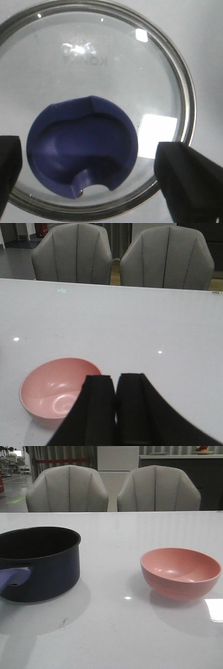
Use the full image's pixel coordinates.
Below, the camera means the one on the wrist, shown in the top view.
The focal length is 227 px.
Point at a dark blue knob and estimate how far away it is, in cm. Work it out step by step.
Pixel: (82, 147)
Endpoints: (27, 159), (136, 134)
Apparent size = sqrt((136 - 27)^2 + (159 - 134)^2) = 112 px
Actual size: about 5.9 cm
Distance = focal length * actual size / apparent size = 227 * 5.9 / 112 = 12.0 cm
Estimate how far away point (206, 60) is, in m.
0.176
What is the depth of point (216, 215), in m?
0.071
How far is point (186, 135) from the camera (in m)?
0.183
